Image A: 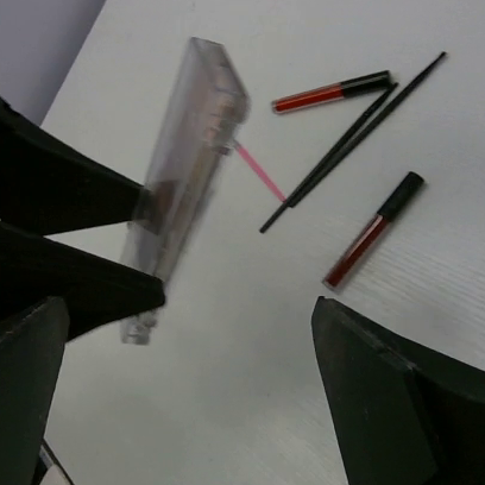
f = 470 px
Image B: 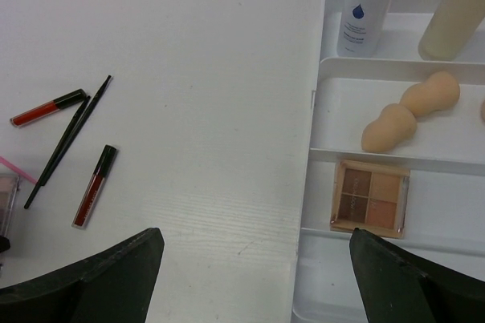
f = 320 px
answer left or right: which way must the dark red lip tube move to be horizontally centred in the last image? Right
